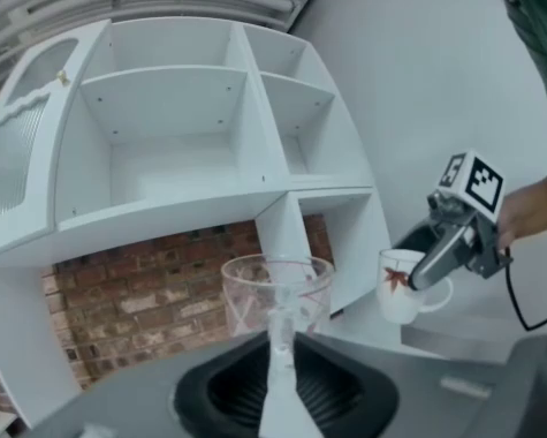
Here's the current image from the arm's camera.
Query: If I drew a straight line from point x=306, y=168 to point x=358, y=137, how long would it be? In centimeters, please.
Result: 24.2 cm.
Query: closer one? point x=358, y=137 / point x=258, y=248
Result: Point x=358, y=137.
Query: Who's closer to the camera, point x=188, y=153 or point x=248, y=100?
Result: Point x=248, y=100.
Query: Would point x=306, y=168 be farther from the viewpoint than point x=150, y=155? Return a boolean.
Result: True
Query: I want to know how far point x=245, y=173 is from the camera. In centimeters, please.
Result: 48.2 cm.
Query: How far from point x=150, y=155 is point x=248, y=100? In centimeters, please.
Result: 33.2 cm.
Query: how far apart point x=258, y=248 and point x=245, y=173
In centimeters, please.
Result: 26.9 cm.
